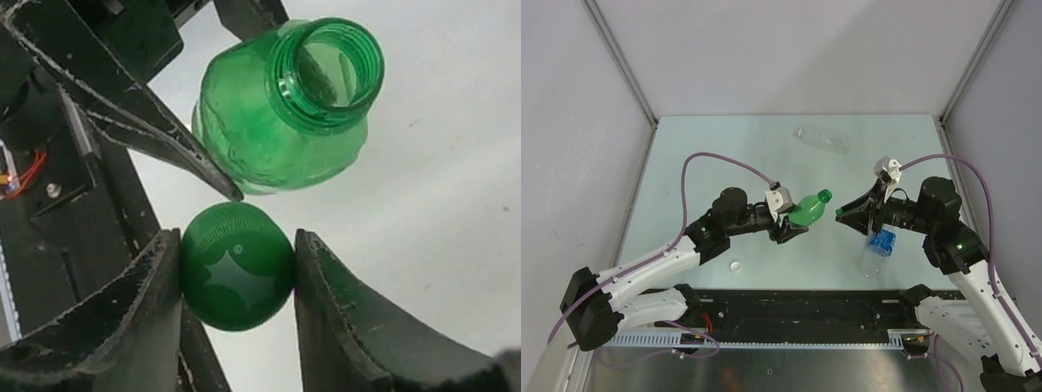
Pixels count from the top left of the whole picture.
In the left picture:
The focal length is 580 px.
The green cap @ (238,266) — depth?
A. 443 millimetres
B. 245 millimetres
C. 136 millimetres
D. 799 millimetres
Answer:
C. 136 millimetres
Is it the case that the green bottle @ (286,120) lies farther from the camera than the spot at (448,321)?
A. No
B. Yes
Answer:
A. No
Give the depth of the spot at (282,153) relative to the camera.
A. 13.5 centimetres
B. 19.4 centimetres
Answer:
B. 19.4 centimetres
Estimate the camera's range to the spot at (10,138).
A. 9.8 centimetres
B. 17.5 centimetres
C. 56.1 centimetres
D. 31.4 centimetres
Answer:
C. 56.1 centimetres
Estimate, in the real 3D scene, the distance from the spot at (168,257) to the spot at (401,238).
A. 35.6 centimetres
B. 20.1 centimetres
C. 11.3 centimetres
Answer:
A. 35.6 centimetres
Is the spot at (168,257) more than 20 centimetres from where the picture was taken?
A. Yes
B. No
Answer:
B. No
